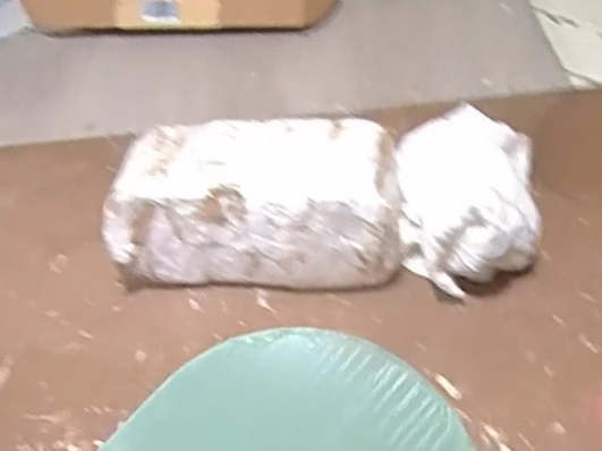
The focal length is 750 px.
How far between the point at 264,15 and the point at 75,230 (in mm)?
376

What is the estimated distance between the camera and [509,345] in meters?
0.589

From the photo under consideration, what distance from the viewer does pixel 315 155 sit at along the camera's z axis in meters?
0.622

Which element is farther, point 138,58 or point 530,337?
point 138,58

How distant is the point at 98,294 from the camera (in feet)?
2.264

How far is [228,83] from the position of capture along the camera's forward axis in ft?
3.028

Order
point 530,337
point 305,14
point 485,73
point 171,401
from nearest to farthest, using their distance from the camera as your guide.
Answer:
point 171,401 → point 530,337 → point 485,73 → point 305,14

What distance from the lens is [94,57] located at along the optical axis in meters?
0.994

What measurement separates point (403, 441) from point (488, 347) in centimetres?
32.9

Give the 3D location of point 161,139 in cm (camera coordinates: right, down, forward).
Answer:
(-12.4, -7.6, 67.1)

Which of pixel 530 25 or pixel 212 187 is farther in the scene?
pixel 530 25

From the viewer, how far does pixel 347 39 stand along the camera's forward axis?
3.157 ft

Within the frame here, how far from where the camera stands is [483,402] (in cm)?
55.4

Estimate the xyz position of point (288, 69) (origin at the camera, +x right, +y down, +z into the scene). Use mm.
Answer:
(-15, -191, 919)

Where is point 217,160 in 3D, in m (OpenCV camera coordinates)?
(-0.070, -0.054, 0.628)

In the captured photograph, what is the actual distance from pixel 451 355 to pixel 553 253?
142 millimetres

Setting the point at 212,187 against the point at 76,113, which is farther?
the point at 76,113

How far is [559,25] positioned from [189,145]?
0.544 metres

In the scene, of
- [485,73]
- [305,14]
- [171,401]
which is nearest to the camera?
[171,401]

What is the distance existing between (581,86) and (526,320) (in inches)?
14.00

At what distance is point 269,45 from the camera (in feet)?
3.123

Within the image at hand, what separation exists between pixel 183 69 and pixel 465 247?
506 millimetres

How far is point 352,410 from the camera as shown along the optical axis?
11.34 inches
